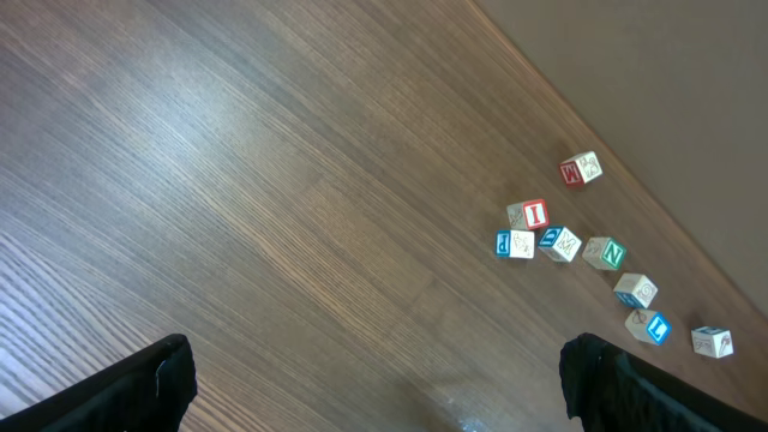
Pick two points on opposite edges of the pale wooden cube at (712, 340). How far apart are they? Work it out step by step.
True size ≈ 3.8 cm
Edges: (712, 327), (712, 357)
Size in pixels = 357 - 327 = 30 px
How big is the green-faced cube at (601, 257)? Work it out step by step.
True size ≈ 4.2 cm
Edges: (596, 268), (611, 238)
Size in pixels = sqrt((611 - 596)^2 + (268 - 238)^2) = 34 px
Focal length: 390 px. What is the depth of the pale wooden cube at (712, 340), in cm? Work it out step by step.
Distance from the camera = focal length * true size / size in pixels = 390 * 3.8 / 30 = 49.4 cm
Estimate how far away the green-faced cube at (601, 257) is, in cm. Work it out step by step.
Distance from the camera = focal length * true size / size in pixels = 390 * 4.2 / 34 = 48.2 cm
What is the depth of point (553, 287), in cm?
47.3
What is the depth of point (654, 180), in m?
0.51
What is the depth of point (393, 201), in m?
0.43
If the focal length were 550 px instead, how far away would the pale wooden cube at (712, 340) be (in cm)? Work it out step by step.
Distance from the camera = focal length * true size / size in pixels = 550 * 3.8 / 30 = 69.7 cm
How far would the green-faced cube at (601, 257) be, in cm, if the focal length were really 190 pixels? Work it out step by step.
Distance from the camera = focal length * true size / size in pixels = 190 * 4.2 / 34 = 23.5 cm
